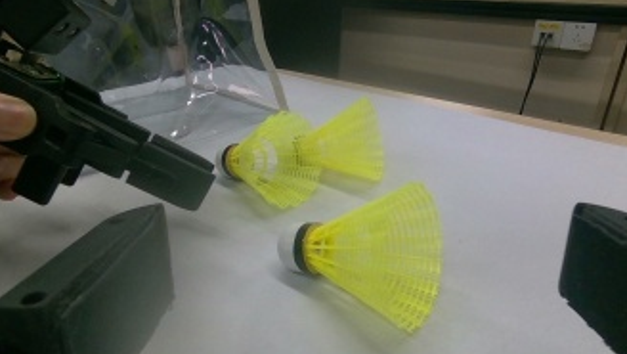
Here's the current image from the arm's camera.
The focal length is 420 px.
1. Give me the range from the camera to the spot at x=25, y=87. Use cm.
18.6
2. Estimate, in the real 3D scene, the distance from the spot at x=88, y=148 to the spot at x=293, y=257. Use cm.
11.1
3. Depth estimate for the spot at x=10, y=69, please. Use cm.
19.0
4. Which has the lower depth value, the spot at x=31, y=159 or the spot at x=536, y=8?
spot at x=31, y=159
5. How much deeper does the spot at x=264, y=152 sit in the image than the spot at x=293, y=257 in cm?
10.8
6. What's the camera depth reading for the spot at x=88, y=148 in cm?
19.9
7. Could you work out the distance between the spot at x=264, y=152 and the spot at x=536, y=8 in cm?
141.5
